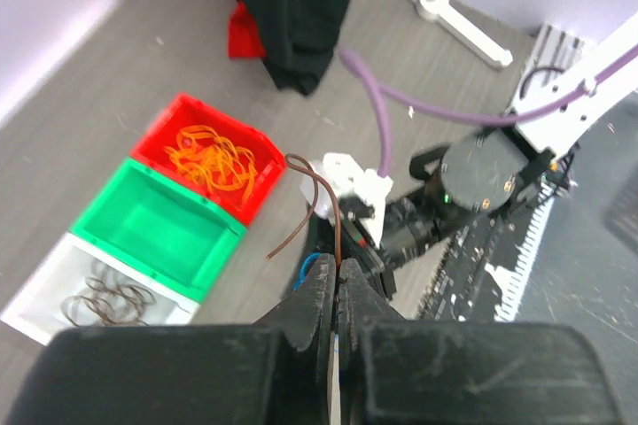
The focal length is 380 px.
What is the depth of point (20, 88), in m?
0.608
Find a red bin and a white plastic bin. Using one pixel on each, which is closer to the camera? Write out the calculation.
Red bin: at (188, 112), depth ≈ 57.2 cm
White plastic bin: at (32, 313), depth ≈ 46.9 cm
Comparison: 46.9 < 57.2
Closer to the camera: white plastic bin
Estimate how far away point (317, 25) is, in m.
0.647
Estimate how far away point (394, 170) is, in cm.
63.9
